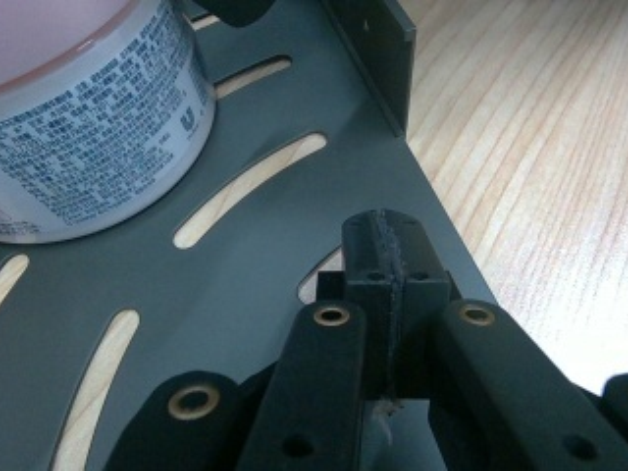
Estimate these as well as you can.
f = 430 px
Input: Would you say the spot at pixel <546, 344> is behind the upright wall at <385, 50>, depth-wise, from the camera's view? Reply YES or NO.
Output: NO
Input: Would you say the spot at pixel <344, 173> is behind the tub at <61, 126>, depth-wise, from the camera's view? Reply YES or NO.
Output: YES
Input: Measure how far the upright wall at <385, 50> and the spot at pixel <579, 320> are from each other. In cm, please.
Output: 8.8 centimeters
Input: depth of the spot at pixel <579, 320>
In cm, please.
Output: 10.0 centimeters
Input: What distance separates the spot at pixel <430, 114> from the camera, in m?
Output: 0.138 meters
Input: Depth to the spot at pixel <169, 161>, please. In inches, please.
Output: 4.9 inches
